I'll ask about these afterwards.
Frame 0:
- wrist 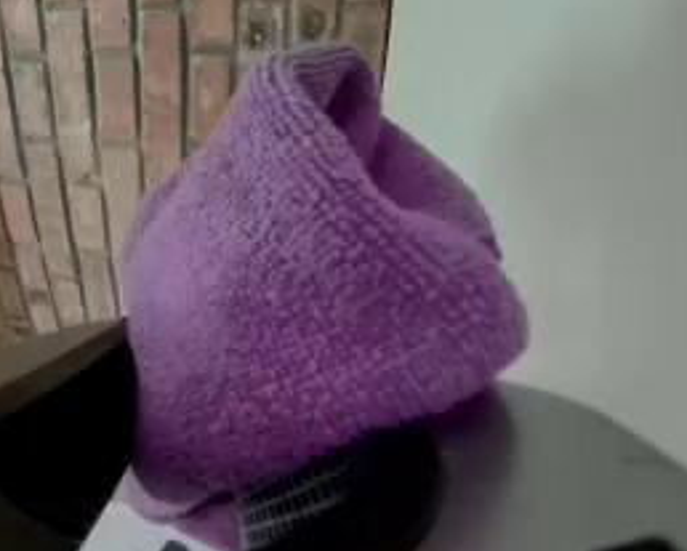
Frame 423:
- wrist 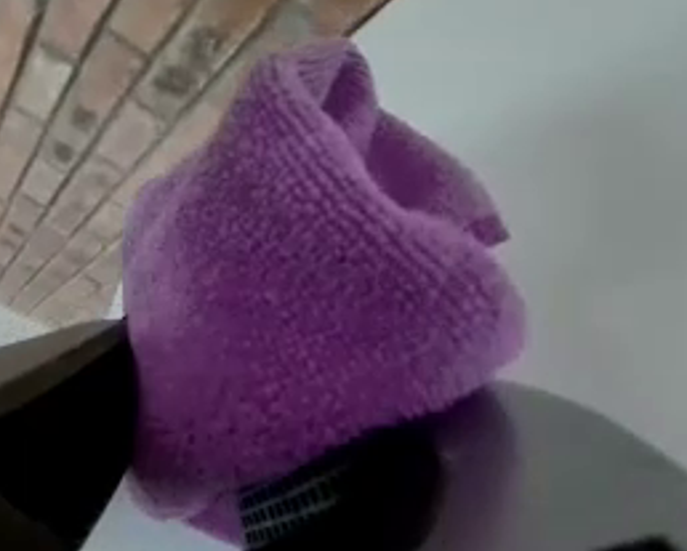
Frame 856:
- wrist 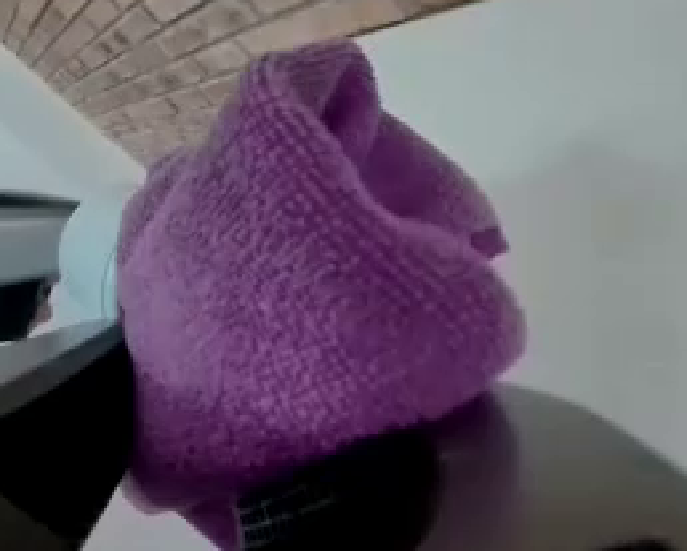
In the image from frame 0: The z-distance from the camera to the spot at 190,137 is 17.6 in.
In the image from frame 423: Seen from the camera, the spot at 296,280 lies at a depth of 3.0 in.
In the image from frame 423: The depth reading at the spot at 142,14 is 10.1 in.
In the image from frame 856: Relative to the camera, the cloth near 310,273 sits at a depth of 3.0 in.
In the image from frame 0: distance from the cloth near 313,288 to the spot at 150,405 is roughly 2.0 in
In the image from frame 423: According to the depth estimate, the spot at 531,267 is 6.9 in from the camera.
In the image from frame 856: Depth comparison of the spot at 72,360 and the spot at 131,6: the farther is the spot at 131,6.
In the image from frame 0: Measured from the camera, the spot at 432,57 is 14.1 in away.
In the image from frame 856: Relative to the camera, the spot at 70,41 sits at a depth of 23.5 in.
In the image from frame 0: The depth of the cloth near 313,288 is 3.0 in.
